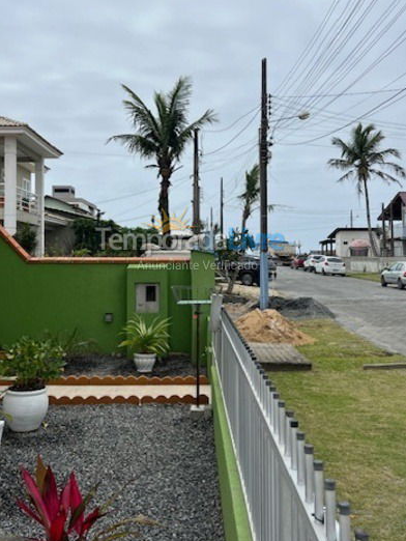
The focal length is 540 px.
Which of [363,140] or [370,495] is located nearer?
[370,495]

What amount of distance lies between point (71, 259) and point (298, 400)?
4.40m

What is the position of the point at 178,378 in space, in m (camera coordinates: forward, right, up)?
(7.89, -0.35, -1.54)

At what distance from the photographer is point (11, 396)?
5662mm

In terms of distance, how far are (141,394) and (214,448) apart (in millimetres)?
2078

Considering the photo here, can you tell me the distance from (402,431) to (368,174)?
41814mm

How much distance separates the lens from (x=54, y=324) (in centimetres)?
922

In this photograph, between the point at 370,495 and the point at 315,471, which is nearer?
the point at 315,471

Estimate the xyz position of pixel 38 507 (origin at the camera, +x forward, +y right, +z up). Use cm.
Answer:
(261, -77, -110)

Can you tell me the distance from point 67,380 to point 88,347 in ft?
4.52

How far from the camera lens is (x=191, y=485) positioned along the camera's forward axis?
4564 millimetres

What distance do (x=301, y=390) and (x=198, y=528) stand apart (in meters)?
4.38

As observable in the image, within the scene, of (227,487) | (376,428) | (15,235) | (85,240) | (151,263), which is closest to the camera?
(227,487)

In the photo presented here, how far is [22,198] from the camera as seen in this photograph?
22.4 meters

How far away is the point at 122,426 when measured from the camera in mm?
6117

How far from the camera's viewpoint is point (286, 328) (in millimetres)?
12856

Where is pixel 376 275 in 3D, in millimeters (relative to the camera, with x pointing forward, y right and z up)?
(43065, 13620, -334)

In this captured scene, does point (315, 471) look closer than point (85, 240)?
Yes

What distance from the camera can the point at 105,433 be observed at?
5857mm

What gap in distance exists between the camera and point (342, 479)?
15.6 feet

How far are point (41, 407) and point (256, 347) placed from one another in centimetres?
587

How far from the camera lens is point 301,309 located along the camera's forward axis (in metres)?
18.4

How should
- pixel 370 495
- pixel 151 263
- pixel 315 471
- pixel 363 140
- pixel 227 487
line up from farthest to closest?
pixel 363 140 > pixel 151 263 > pixel 370 495 > pixel 227 487 > pixel 315 471
